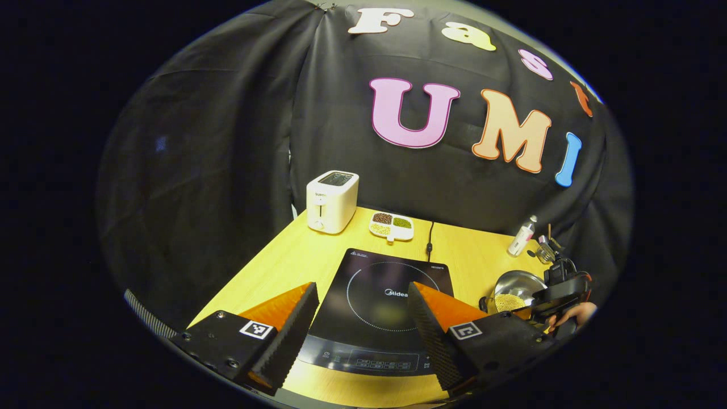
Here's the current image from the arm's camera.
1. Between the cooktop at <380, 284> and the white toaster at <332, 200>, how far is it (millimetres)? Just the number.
291
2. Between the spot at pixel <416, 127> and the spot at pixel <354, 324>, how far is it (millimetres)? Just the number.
693
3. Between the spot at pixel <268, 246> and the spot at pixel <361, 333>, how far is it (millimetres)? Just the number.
378
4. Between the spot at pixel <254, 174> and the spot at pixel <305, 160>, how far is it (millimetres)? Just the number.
241
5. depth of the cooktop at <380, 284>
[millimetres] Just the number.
338
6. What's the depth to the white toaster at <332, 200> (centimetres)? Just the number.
51.0
